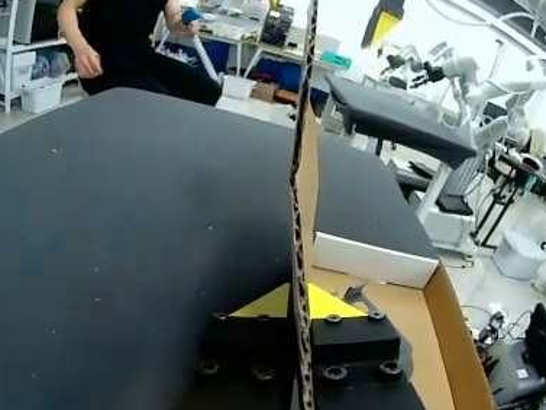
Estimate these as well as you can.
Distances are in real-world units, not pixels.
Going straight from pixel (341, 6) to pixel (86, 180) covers 15.7 feet.
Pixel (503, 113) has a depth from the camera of 5.7 feet.
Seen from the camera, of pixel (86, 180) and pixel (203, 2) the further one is pixel (203, 2).
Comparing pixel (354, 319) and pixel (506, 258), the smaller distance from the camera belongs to pixel (354, 319).
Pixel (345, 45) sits 13.7 feet from the camera.
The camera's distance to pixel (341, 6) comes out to 12.7 feet.
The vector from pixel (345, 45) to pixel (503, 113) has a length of 10.1 feet.
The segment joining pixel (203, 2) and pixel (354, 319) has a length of 17.1 feet.
